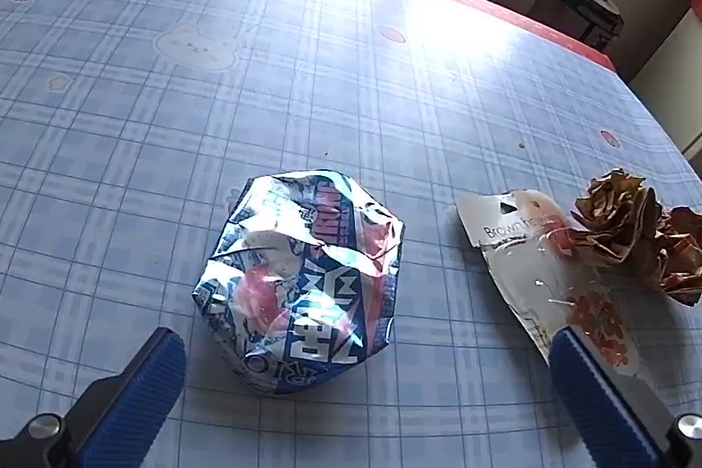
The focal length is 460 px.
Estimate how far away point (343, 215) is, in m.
0.24
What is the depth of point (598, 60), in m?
0.61
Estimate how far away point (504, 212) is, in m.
0.32
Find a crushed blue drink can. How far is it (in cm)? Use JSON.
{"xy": [296, 291], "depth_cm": 20.7}
